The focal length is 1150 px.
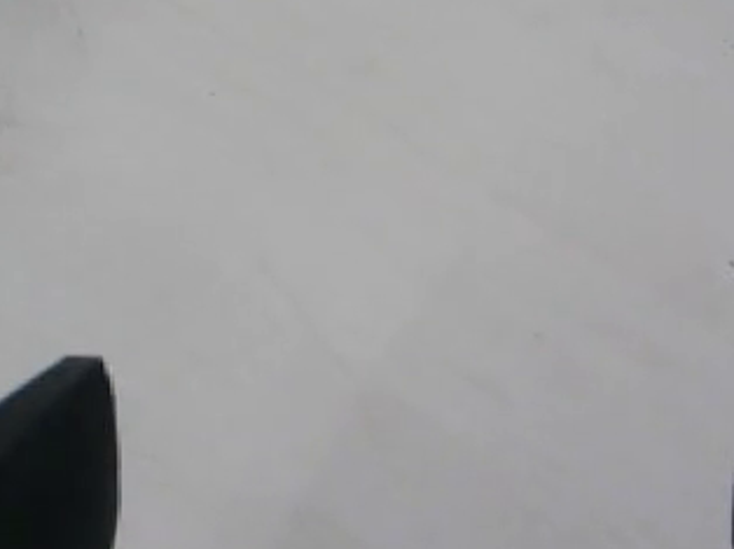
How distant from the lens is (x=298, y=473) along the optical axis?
1.140 ft

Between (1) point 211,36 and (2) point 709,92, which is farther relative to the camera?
(2) point 709,92

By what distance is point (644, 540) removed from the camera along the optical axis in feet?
1.23

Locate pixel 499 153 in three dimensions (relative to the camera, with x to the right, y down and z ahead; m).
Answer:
(0.049, -0.045, 0.422)

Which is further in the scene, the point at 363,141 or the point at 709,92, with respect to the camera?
the point at 709,92

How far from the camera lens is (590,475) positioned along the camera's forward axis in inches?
14.89

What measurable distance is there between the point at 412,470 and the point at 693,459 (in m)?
0.10

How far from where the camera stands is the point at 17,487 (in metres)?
0.10

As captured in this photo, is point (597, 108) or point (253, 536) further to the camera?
point (597, 108)

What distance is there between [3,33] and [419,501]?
20.1cm

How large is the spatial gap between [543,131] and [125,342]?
0.588 feet

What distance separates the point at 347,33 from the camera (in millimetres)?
423

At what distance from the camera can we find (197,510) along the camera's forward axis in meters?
0.33

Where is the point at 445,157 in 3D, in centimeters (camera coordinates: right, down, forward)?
(2.8, -4.2, 41.4)

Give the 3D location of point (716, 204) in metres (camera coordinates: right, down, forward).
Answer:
(0.136, -0.027, 0.446)

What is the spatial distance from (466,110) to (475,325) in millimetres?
87

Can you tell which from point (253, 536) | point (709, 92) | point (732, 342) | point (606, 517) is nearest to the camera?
point (253, 536)

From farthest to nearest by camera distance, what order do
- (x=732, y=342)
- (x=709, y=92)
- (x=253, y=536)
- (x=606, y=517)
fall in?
1. (x=709, y=92)
2. (x=732, y=342)
3. (x=606, y=517)
4. (x=253, y=536)

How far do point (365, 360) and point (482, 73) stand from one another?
13.2 cm

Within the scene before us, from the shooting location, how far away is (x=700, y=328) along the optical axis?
41.7 centimetres

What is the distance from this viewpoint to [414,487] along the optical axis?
1.172 feet

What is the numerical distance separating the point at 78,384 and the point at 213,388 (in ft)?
0.79

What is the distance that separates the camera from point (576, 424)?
0.38 m
